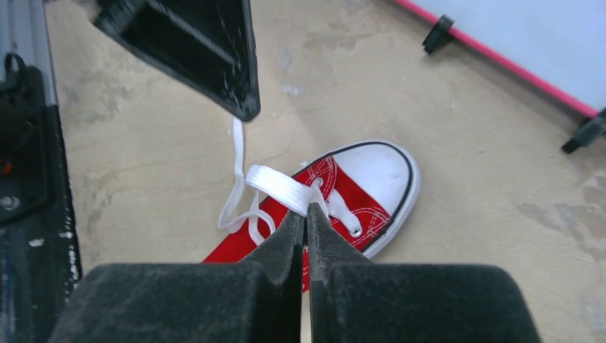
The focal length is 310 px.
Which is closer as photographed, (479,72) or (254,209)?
(254,209)

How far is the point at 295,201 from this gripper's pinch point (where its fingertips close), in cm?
2.6

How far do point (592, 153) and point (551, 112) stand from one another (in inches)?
1.86

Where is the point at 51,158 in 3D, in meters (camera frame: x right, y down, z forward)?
(-0.275, -0.020, 0.327)

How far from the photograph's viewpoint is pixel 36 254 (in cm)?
28.7

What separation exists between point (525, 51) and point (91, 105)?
0.445 metres

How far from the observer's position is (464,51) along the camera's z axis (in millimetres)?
312

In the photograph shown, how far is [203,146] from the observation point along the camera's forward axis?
31.1 centimetres

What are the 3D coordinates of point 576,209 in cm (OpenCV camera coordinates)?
(21.2, 2.6, 24.2)

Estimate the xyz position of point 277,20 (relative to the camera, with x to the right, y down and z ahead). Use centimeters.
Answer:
(-3.7, -18.5, 36.4)

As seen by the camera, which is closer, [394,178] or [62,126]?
[394,178]

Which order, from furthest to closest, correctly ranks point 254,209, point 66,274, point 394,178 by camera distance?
point 66,274 > point 254,209 > point 394,178

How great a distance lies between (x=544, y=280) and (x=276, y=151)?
0.241m

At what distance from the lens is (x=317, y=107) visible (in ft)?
1.019

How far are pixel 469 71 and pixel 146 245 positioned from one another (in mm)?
348

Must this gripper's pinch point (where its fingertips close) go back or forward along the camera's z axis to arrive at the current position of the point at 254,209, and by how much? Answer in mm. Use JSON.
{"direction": "forward", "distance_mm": 95}

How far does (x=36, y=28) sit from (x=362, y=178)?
0.495 m

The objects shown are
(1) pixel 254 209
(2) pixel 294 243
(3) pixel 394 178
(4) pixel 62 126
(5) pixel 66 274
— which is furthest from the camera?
(4) pixel 62 126

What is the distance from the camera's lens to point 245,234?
23.3 centimetres

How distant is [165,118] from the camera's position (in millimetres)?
332

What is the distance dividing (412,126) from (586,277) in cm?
17.3

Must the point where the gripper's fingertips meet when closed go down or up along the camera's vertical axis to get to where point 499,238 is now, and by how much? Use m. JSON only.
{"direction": "down", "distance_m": 0.033}

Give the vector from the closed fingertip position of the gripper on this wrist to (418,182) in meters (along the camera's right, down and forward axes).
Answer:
(0.085, -0.011, 0.087)

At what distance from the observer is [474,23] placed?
281 mm

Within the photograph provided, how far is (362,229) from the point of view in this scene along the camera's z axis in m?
0.214

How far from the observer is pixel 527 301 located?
0.734ft

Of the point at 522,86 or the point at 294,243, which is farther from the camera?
the point at 522,86
